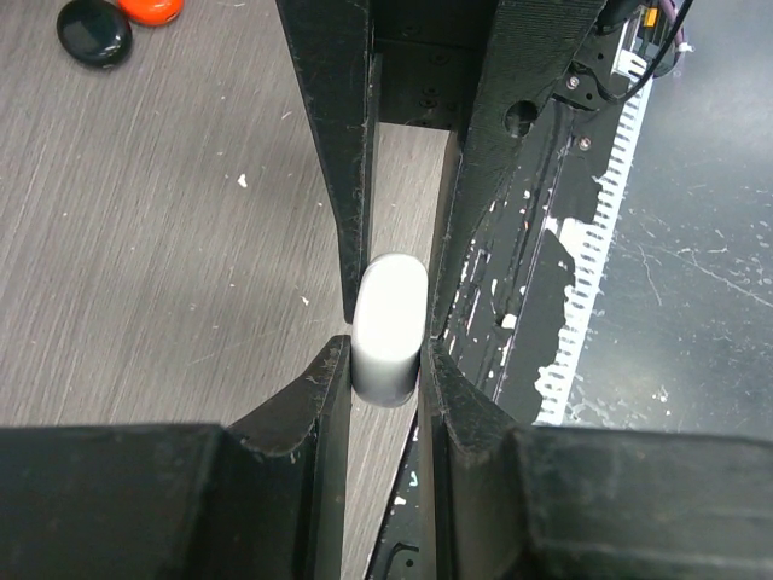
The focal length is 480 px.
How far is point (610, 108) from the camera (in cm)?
43.7
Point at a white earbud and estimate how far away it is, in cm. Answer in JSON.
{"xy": [390, 313], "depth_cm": 13.4}
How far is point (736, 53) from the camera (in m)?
0.47
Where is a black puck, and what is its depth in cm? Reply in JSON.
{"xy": [92, 29], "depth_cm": 33.7}
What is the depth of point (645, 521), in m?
0.03
